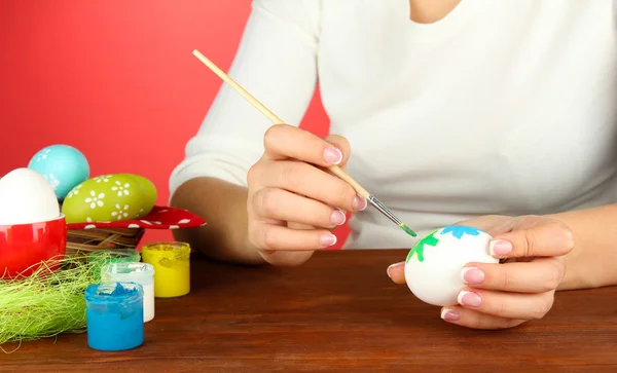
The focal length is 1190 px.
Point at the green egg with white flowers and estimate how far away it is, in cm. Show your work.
Position in the image: (106, 199)
Endpoints: (62, 206), (145, 193)
Span in pixels = √((145 − 62)² + (206 − 193)²) = 84 px
Actual span ≈ 5.3 cm
Distance from the camera = focal length × actual span ÷ span in pixels = 1190 × 5.3 ÷ 84 = 75.1 cm
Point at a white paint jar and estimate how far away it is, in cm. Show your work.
Position in the image: (134, 276)
Endpoints: (109, 263), (153, 299)
Span in pixels = √((153 − 109)² + (299 − 263)²) = 57 px
Actual span ≈ 3.1 cm
Distance from the camera = focal length × actual span ÷ span in pixels = 1190 × 3.1 ÷ 57 = 64.7 cm
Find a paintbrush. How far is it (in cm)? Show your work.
Position in the image: (280, 121)
Endpoints: (193, 51), (415, 234)
Span in pixels = √((415 − 193)² + (234 − 51)²) = 288 px
Actual span ≈ 16.3 cm
Distance from the camera = focal length × actual span ÷ span in pixels = 1190 × 16.3 ÷ 288 = 67.4 cm
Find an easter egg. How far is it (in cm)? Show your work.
Position in the image: (444, 262)
Endpoints: (412, 292), (480, 230)
Span in pixels = √((480 − 412)² + (292 − 230)²) = 92 px
Actual span ≈ 4.8 cm
Distance from the camera = focal length × actual span ÷ span in pixels = 1190 × 4.8 ÷ 92 = 62.1 cm
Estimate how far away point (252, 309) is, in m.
0.662
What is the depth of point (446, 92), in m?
0.838
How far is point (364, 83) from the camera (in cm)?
87.7
